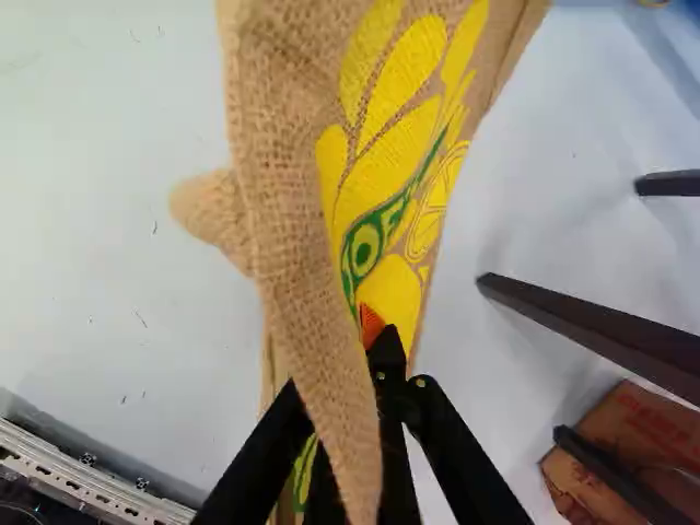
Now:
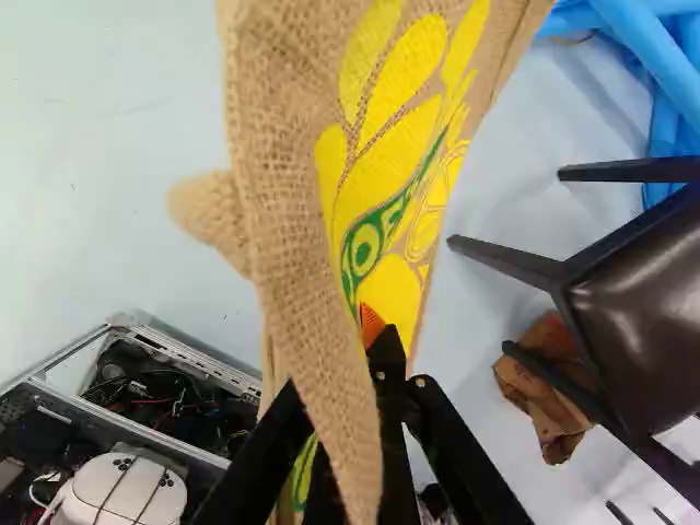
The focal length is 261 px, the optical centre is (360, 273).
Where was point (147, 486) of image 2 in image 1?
out of view
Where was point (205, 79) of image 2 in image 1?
[89, 25]
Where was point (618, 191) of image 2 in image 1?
out of view
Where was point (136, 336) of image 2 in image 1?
out of view
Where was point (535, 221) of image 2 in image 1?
[603, 253]
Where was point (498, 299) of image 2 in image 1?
[549, 366]
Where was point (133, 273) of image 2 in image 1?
out of view
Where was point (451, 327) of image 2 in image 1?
[480, 410]
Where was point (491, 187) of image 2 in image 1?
[543, 202]
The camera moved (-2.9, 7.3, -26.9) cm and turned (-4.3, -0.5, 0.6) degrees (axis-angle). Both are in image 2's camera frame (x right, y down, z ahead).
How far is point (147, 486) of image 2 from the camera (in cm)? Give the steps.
In image 1: out of view, so can't triangulate
Depth by eye ≈ 38.4 cm
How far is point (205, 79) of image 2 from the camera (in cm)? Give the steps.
In image 1: (89, 25)
Lens distortion: too large to triangulate
Depth by eye ≈ 58.5 cm
